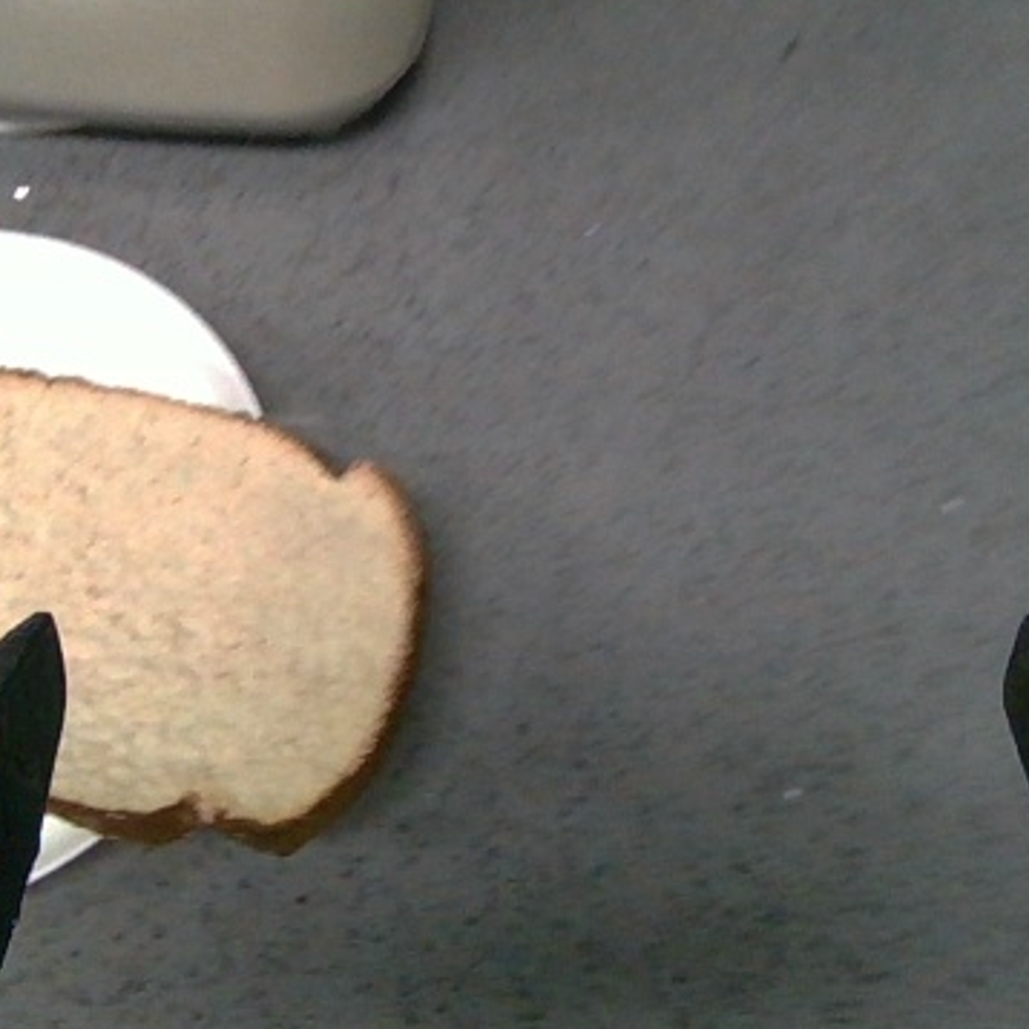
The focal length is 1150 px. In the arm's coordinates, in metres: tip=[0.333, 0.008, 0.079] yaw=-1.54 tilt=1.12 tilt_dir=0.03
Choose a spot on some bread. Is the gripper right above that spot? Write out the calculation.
Bread: pixel (231, 584)
Spot straight below the gripper: (442, 956)
Gap right in the image ≈ -0.051 m
Gap up in the image ≈ 0.074 m
Image right, in the arm's axes = (cos(yaw), sin(yaw)) = (cos(-1.54), sin(-1.54)) = (0.031, -1.000)
Image up, in the arm's axes = (-sin(yaw), cos(yaw)) = (1.000, 0.031)
Move = gap right × image right + gap up × image up = -0.051 × (0.031, -1.000) + 0.074 × (1.000, 0.031) = (0.072, 0.053) m
Goal = tip + move = (0.333, 0.008) + (0.072, 0.053) = (0.405, 0.061) m
Length of the move = √(0.072² + 0.053²) = 0.089 m
Lined up (within 0.02 m)? 0.089 ≥ 0.02, so no
